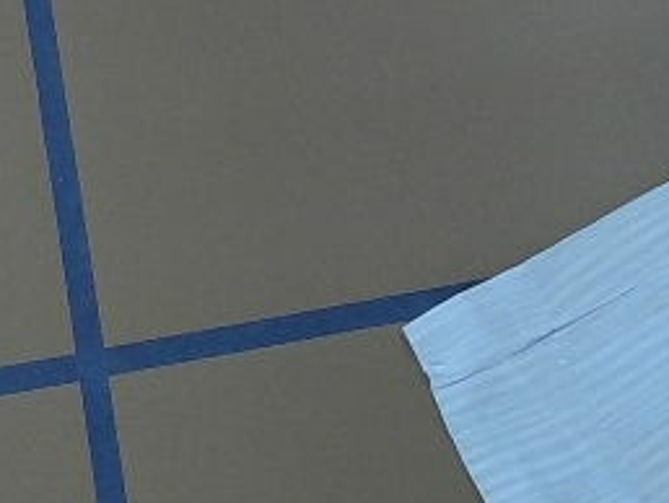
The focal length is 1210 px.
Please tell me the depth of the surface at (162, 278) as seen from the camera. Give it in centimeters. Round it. It's roughly 43 centimeters from the lens.
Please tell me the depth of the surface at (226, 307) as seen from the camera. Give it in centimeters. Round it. It's roughly 43 centimeters from the lens.
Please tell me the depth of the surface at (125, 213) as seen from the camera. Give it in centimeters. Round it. It's roughly 43 centimeters from the lens.
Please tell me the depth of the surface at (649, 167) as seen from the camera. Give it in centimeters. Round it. It's roughly 45 centimeters from the lens.
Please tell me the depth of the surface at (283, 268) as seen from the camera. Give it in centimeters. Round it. It's roughly 43 centimeters from the lens.
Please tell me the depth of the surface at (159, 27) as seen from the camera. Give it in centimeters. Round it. It's roughly 45 centimeters from the lens.
